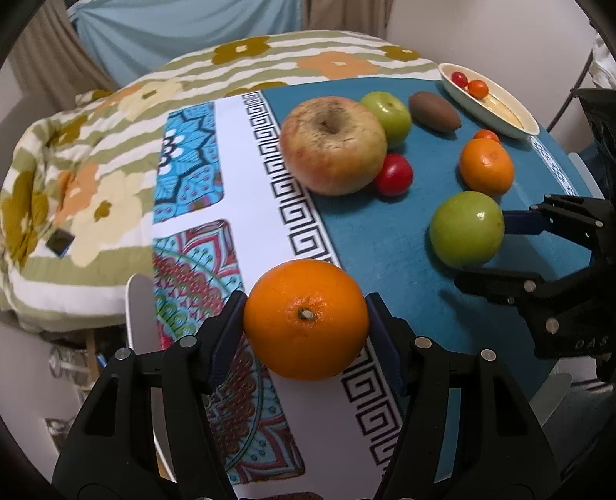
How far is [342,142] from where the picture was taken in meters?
0.130

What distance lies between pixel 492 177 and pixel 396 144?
9.1cm

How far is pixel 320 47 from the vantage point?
0.756 meters

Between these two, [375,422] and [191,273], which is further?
[191,273]

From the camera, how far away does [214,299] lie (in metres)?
0.140

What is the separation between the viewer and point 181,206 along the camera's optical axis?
0.174m

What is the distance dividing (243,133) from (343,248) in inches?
6.06

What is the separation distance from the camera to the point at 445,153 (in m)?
0.206

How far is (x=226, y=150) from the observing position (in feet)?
0.671

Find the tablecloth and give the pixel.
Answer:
[246,192]

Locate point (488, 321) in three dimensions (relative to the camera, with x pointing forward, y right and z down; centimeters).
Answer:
(12.8, 13.5, 6.4)

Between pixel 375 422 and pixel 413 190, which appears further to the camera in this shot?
pixel 413 190

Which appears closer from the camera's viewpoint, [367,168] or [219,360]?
[219,360]

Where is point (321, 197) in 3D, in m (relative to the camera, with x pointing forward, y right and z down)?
(0.178, 0.012, -0.029)

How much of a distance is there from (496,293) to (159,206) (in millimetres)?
244

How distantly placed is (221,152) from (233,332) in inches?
6.75

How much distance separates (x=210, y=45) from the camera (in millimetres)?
981

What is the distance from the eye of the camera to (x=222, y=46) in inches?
31.39
